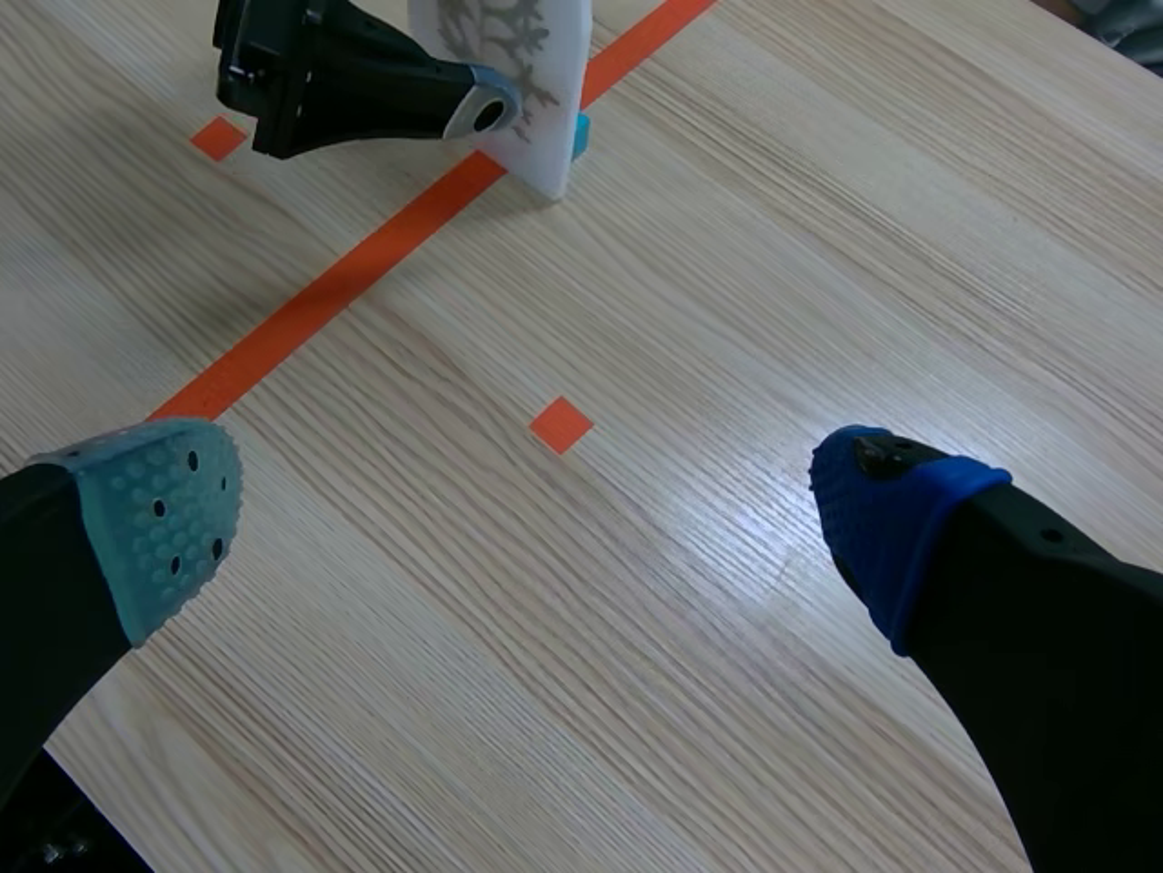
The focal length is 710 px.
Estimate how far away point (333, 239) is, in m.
0.324
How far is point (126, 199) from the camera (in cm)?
32.0
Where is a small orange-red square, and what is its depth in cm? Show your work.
Pixel: (558, 426)
Edges: (544, 409), (576, 441)
Size in pixels = √((576 - 544)² + (441 - 409)²) = 45 px
Real size ≈ 2.0 cm
Distance from the camera = focal length · real size / size in pixels = 710 · 2.0 / 45 = 31.6 cm
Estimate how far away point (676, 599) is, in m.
0.284
